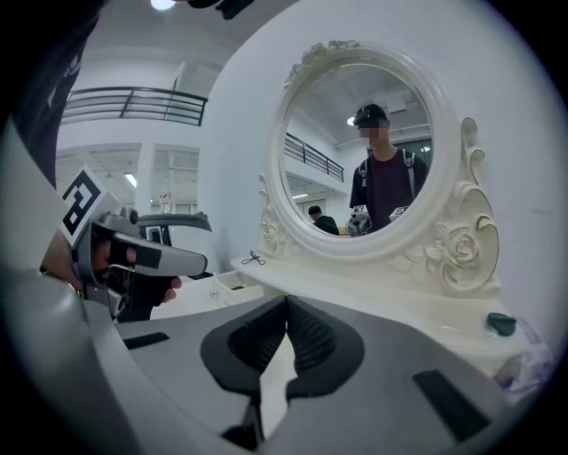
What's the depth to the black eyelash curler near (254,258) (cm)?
48.2
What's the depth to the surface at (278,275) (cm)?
36.1
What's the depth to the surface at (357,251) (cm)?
26.6
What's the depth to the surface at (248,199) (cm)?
66.4
